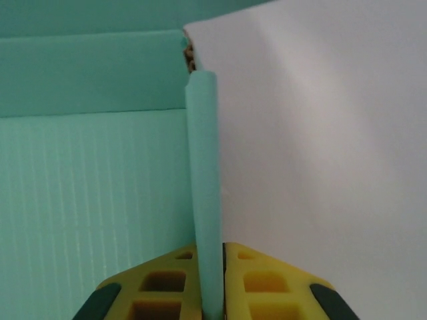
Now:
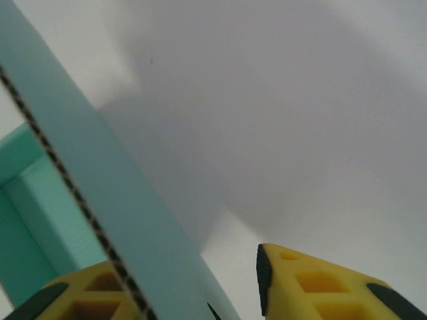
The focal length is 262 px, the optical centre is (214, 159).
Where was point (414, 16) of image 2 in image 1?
out of view
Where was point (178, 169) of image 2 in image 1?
[316, 208]
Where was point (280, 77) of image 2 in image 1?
out of view
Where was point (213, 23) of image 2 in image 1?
out of view
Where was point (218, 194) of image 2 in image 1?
[384, 265]
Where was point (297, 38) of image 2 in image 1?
out of view
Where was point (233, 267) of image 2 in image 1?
out of view
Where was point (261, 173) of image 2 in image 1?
out of view
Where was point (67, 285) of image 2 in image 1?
on the gripper
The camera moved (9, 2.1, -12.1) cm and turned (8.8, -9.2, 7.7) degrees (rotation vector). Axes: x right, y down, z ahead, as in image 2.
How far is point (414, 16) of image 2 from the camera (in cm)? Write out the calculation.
Match in image 1: out of view, so can't triangulate
Estimated depth ≈ 20.1 cm
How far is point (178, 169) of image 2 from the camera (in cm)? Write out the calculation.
Match in image 1: (316, 208)
Lens distortion: small
With the camera's turn undone = (316, 208) rotated by (-8.8, 9.2, -7.7) degrees = (383, 238)
Shift in x = 383 - 178 = 205 px
Pixels from centre = 383 - 214 = 169 px
Depth = (focal length × move right - pixels from centre × move ahead) / shift = (262 × 9 - 169 × (-12.1)) / 205 = (2358 - (-2044.9)) / 205 = 4402.9 / 205 = 21.5 cm
